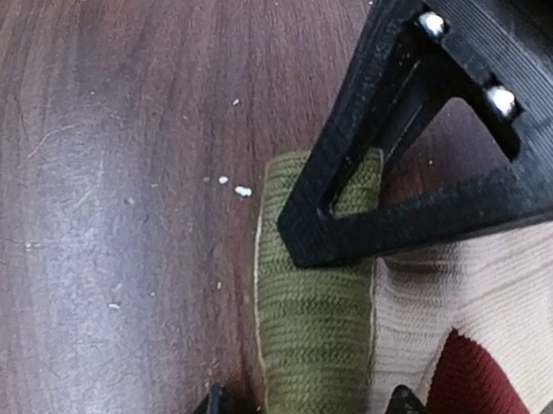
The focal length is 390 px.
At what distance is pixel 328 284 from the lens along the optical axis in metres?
0.092

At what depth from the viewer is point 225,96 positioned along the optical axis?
128 mm

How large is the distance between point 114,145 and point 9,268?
0.169 feet

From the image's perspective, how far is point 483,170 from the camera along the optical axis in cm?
13.5

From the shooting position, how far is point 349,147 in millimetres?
84

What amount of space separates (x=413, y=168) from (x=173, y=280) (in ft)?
0.288

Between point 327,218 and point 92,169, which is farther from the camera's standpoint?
point 92,169

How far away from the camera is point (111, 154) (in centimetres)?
11.5

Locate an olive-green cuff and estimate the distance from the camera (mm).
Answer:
[316,326], 89 mm

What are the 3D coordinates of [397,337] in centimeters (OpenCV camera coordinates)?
(3.6, 4.0, 11.0)

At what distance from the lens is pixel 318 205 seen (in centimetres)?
9.1

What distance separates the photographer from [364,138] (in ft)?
0.280

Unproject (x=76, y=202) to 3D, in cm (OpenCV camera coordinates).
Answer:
(-6.1, -0.1, 10.9)

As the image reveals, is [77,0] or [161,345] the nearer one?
[161,345]

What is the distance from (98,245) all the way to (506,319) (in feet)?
0.441

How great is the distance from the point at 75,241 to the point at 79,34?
8.1 cm

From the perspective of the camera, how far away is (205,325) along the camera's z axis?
104mm
